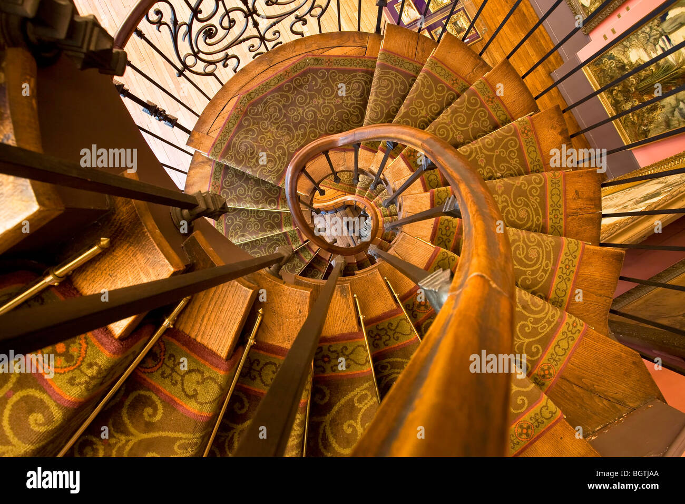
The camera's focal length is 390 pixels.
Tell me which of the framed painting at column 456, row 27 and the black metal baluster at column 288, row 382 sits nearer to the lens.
the black metal baluster

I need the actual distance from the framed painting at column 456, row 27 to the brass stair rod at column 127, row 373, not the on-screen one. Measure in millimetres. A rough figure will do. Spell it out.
four thousand three hundred seventy-three millimetres

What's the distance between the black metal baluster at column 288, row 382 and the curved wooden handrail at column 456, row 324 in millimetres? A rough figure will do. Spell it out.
three hundred four millimetres

